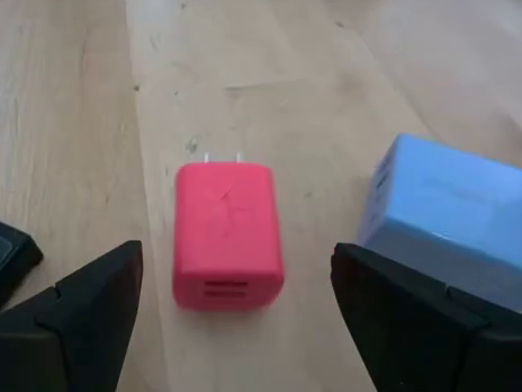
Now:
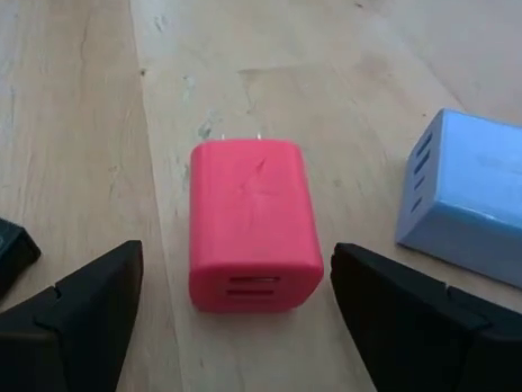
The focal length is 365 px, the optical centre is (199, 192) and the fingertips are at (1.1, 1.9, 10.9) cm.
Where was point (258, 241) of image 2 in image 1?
[231, 253]
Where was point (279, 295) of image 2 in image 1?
[249, 297]
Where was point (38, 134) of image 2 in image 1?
[41, 145]
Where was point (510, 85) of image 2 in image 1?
[471, 106]
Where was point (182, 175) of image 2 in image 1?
[170, 187]
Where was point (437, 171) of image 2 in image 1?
[389, 191]
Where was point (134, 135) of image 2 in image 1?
[128, 148]
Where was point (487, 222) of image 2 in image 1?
[435, 238]
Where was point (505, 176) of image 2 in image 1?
[449, 197]
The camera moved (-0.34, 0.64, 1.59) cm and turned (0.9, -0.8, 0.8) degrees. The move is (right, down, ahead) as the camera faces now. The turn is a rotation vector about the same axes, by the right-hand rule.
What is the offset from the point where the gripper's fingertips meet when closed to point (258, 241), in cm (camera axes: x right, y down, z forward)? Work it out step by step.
In image 1: (231, 253)
Lens distortion: small
Corrected for the turn = (231, 253) rotated by (-0.9, 0.8, -0.8) degrees = (237, 259)
Shift in x = 237 - 258 = -21 px
Pixels from centre = 237 - 199 = 38 px
Depth = (focal length * move right - pixels from centre * move ahead) / shift = (365 * (-0.34) - 38 * 1.59) / (-21) = (-124.1 - 60.42) / (-21) = -184.52 / (-21) = 8.8 cm
Right of the camera = (x - centre x) * depth / focal length = (258 - 199) * 8.8 / 365 = 1.4 cm
Down from the camera = (y - centre y) * depth / focal length = (241 - 192) * 8.8 / 365 = 1.2 cm
From the fingertips = (right, down, depth) - fingertips = (1.4, 1.2, 8.8) - (1.1, 1.9, 10.9) = (0.3, -0.7, -2.1) cm
Between the fingers? maybe
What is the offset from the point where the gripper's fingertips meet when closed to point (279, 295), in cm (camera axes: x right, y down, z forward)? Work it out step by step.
In image 1: (249, 297)
Lens distortion: small
Corrected for the turn = (249, 297) rotated by (-0.9, 0.8, -0.8) degrees = (256, 303)
Shift in x = 256 - 279 = -23 px
Pixels from centre = 256 - 199 = 57 px
Depth = (focal length * move right - pixels from centre * move ahead) / shift = (365 * (-0.34) - 57 * 1.59) / (-23) = (-124.1 - 90.63) / (-23) = -214.73 / (-23) = 9.3 cm
Right of the camera = (x - centre x) * depth / focal length = (279 - 199) * 9.3 / 365 = 2.0 cm
Down from the camera = (y - centre y) * depth / focal length = (295 - 192) * 9.3 / 365 = 2.6 cm
From the fingertips = (right, down, depth) - fingertips = (2.0, 2.6, 9.3) - (1.1, 1.9, 10.9) = (0.9, 0.7, -1.6) cm
Between the fingers? yes
